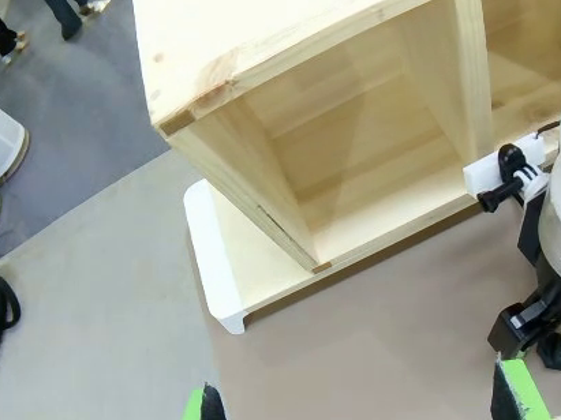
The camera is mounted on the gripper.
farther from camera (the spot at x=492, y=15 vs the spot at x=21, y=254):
The spot at x=21, y=254
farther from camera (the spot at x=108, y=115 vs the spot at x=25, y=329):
The spot at x=108, y=115
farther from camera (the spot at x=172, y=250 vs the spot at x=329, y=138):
The spot at x=172, y=250
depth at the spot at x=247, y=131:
0.46 metres
